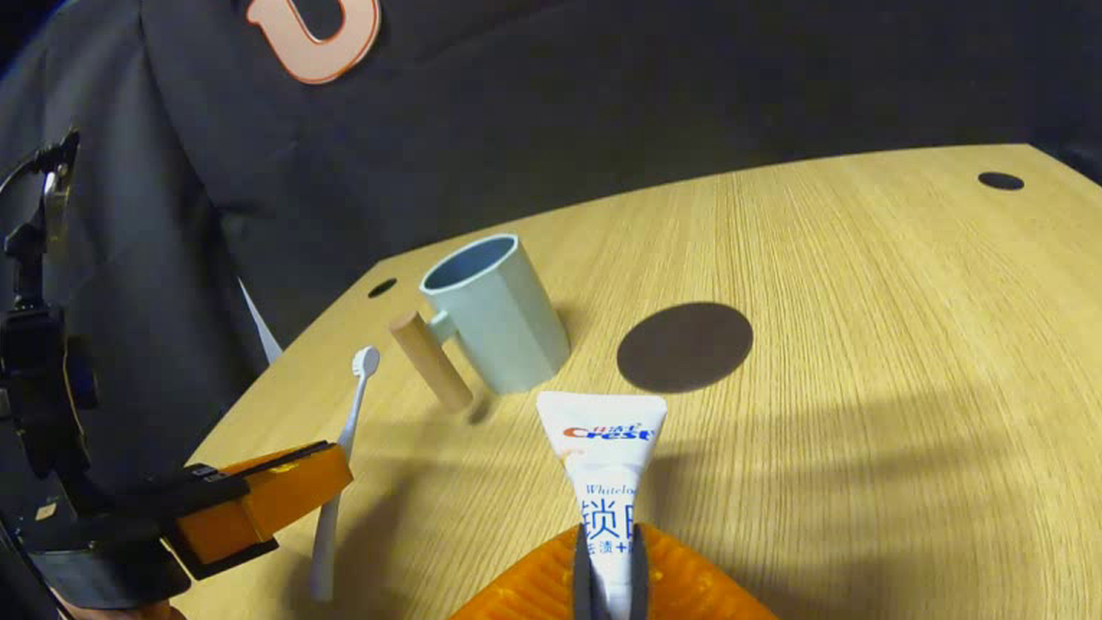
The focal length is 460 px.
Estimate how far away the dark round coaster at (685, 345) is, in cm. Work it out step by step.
Real span ≈ 9.4 cm
Edge pixels: (619, 366), (751, 329)
Apparent span = √((751 − 619)² + (366 − 329)²) = 137 px
Depth = focal length × real span ÷ apparent span = 460 × 9.4 ÷ 137 = 31.6 cm
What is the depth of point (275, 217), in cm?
74.0
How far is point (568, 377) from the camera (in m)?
0.323
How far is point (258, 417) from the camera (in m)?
0.467
